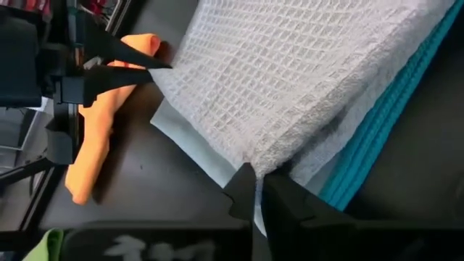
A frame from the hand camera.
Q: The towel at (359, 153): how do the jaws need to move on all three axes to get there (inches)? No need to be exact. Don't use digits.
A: Two inches right; zero inches up; zero inches forward.
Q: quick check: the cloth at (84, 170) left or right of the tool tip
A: Left.
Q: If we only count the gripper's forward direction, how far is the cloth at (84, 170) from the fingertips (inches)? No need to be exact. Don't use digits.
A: Seven inches.
